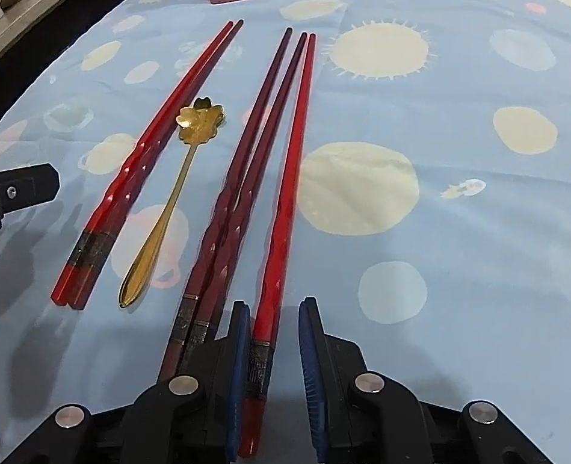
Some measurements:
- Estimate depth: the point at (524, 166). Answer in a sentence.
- The distance from the camera to the point at (524, 166) is 14.0 cm.
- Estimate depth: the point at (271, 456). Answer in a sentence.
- The distance from the camera to the point at (271, 456) is 10.4 cm.
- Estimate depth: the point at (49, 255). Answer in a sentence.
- The distance from the camera to the point at (49, 255) is 17.0 cm.
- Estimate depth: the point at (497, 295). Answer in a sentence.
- The distance from the camera to the point at (497, 295) is 11.6 cm.
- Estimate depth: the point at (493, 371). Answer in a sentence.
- The distance from the camera to the point at (493, 371) is 10.3 cm.
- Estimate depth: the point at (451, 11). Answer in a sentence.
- The distance from the camera to the point at (451, 11) is 21.6 cm.
